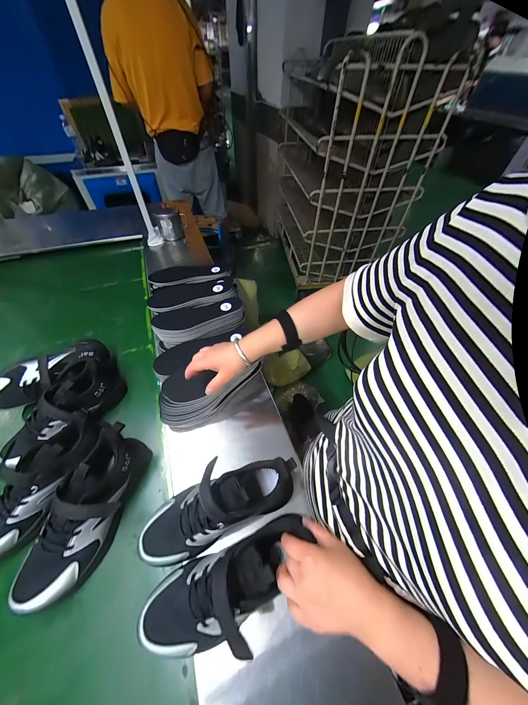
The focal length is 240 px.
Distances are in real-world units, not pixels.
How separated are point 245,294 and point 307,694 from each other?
115.5cm

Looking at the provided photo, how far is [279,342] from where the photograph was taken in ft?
1.306

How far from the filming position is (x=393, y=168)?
120.0 cm

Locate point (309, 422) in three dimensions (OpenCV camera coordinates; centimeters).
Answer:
(20.4, 31.4, 108.1)

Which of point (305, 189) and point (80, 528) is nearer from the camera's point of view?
point (80, 528)

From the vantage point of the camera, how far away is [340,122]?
1057 millimetres

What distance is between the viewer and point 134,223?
3.327 feet

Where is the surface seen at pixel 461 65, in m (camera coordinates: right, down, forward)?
(0.781, -1.130, 0.947)

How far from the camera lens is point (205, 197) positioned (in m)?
1.645

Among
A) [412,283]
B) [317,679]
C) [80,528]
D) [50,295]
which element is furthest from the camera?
[50,295]

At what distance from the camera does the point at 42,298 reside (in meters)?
0.739

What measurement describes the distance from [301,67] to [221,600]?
8.081 ft

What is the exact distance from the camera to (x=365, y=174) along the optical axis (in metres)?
1.207

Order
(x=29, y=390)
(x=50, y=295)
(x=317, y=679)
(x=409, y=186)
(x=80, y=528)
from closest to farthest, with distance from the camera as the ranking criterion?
(x=317, y=679)
(x=80, y=528)
(x=29, y=390)
(x=50, y=295)
(x=409, y=186)

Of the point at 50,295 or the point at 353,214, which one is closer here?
the point at 50,295

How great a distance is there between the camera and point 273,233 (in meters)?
2.292

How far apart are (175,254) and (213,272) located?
0.369 metres

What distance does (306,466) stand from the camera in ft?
1.380

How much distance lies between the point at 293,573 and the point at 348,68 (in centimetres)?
151.5

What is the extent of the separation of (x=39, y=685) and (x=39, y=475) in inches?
10.12

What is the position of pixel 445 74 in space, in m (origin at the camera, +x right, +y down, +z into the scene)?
(0.742, -1.135, 0.979)

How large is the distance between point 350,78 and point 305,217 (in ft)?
2.673
